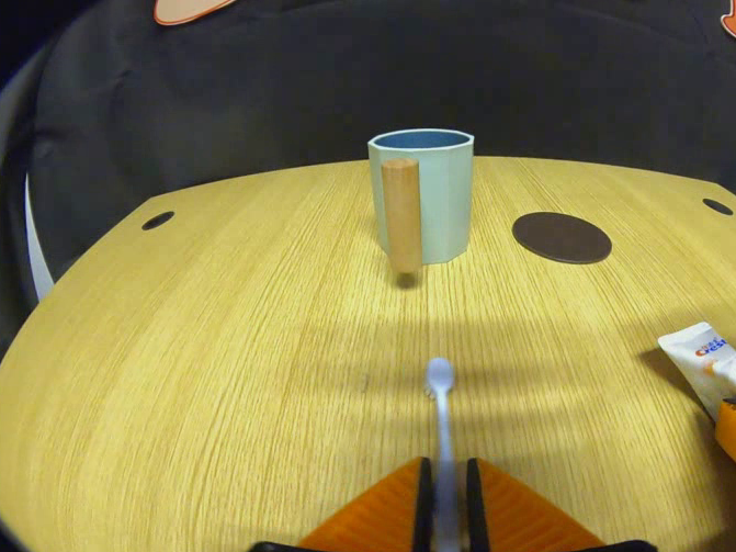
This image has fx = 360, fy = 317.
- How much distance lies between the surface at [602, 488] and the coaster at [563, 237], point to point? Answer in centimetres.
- Approximately 23.4 cm
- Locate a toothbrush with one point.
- [446, 472]
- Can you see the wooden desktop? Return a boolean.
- True
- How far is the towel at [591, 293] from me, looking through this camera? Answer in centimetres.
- Towel not visible
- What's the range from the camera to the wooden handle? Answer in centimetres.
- Approximately 20.0 cm
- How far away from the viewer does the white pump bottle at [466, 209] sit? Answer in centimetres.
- Not in the image
